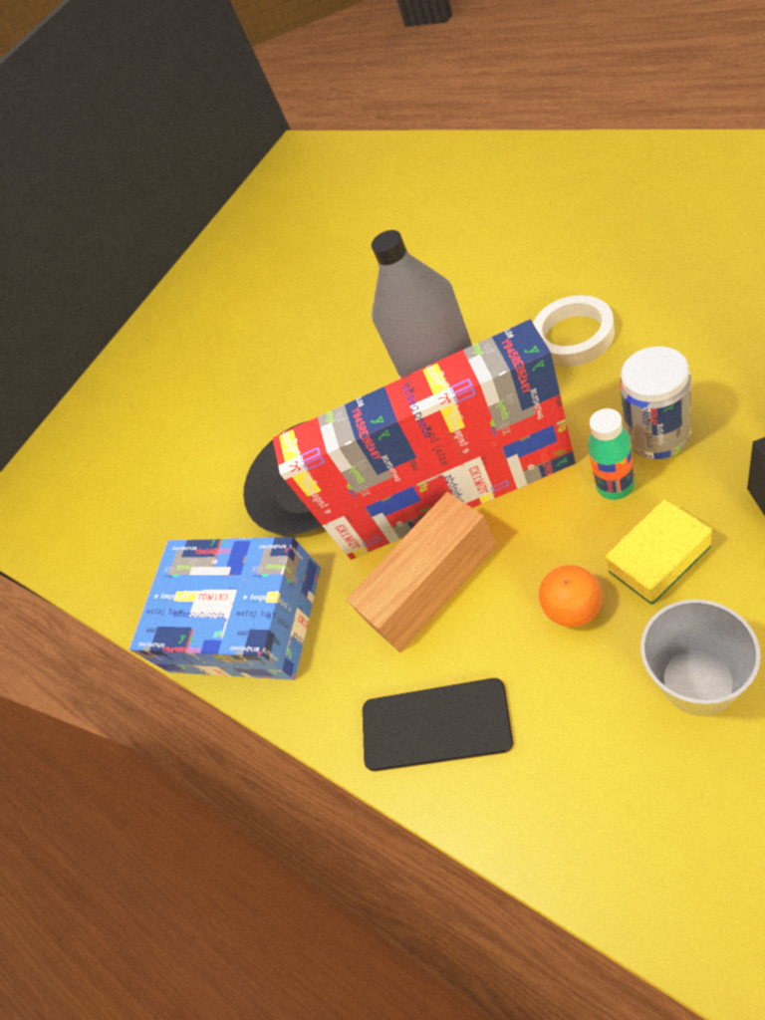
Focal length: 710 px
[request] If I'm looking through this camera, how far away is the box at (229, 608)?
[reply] About 0.795 meters.
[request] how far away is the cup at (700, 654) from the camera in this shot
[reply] About 0.669 meters.
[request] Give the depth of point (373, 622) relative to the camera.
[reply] About 0.734 meters.
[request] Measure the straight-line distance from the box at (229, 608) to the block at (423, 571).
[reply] About 0.226 meters.
